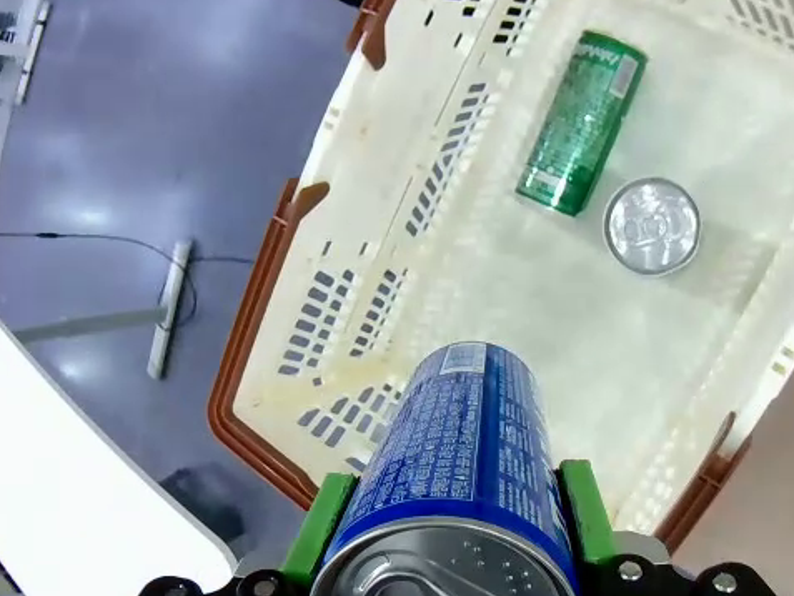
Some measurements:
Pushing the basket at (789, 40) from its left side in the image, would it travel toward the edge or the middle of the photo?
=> The edge.
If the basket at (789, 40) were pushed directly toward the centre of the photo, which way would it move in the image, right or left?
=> Left.
